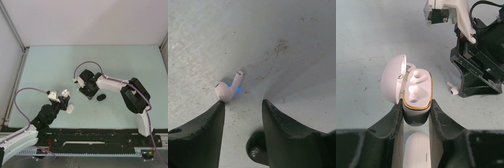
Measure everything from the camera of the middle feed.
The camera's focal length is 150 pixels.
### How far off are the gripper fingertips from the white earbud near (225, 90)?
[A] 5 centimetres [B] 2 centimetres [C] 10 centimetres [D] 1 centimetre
B

